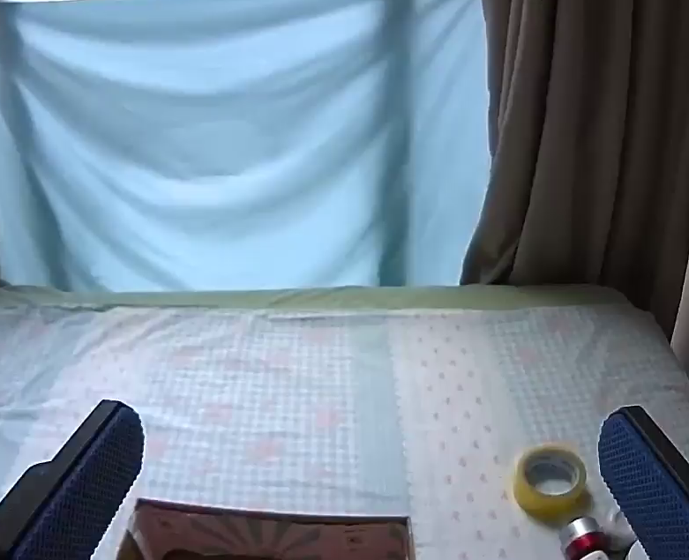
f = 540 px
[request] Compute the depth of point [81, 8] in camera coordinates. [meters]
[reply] 1.012 m
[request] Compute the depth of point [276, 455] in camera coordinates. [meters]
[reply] 0.744 m
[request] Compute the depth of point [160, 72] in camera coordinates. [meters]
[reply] 1.088 m
